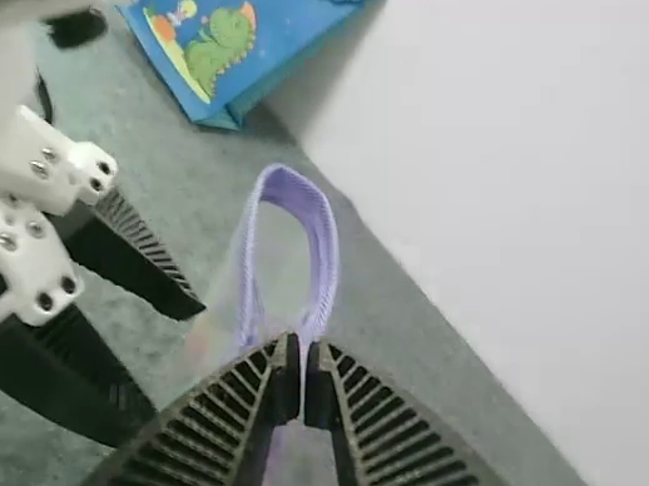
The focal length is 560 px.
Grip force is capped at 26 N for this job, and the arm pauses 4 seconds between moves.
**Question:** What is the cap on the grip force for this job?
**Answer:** 26 N

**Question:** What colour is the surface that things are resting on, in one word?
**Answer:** Grey

**Question:** depth from camera for point <452, 216>
(in mm)
**Answer:** 611

**Question:** distance between the white wall at <564, 194> and point <288, 117> in mm?
**Answer:** 371

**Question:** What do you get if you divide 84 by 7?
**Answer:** 12

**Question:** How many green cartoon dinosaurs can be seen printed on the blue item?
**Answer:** One

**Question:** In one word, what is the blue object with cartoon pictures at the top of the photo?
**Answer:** Bag

